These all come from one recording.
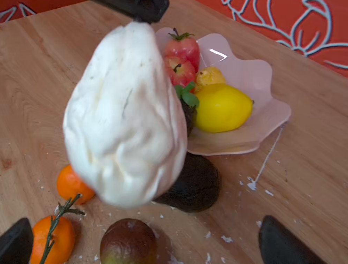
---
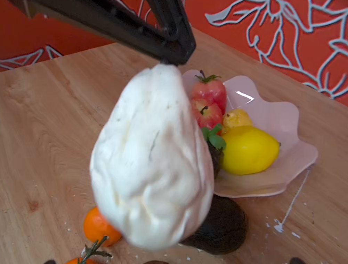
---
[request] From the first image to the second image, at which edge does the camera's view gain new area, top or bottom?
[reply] top
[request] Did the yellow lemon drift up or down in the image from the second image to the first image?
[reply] up
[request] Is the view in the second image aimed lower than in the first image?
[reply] no
